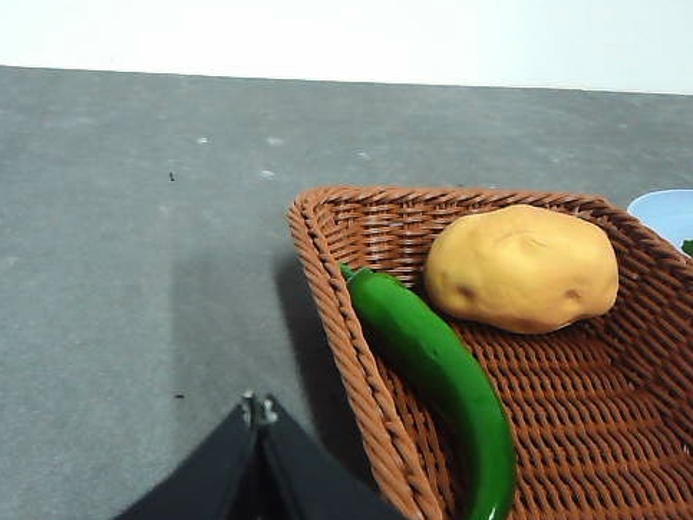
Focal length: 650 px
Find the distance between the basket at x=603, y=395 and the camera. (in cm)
Roughly 31.2 cm.
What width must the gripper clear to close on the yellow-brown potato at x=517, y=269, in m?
Roughly 0.065 m.
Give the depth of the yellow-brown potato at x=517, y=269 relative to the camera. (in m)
Roughly 0.311 m.
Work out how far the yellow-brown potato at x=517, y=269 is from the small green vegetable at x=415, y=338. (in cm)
Roughly 6.4 cm.
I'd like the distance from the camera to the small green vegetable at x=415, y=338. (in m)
Roughly 0.293 m.
